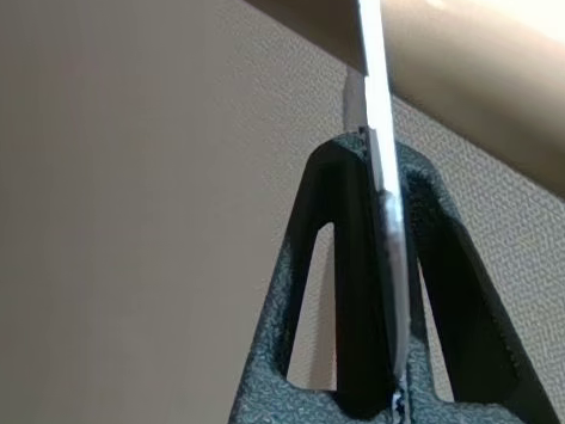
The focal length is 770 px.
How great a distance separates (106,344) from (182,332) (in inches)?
4.91

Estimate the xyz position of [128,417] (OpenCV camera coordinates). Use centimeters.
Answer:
(-9.6, 12.8, 48.7)

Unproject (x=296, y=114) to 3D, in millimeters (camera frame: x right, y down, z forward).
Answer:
(4, -29, 224)

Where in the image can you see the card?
(375, 127)

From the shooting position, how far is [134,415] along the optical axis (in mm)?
476

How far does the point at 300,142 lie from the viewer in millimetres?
228

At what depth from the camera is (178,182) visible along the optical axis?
30.7 cm

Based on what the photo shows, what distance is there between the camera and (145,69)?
0.968ft

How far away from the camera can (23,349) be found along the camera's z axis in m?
0.70

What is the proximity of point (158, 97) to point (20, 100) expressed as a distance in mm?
178

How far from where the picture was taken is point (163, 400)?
0.42 metres

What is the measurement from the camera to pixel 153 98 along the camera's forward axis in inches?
11.76

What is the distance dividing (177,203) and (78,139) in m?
0.10

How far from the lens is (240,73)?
0.794 feet
